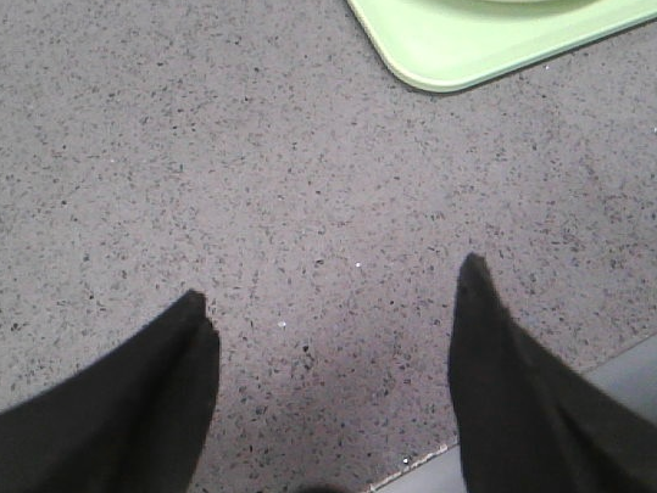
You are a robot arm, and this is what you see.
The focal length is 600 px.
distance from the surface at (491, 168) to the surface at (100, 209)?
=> 20.3cm.
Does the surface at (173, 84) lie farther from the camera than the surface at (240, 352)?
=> Yes.
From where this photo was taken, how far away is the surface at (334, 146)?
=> 32.0cm.
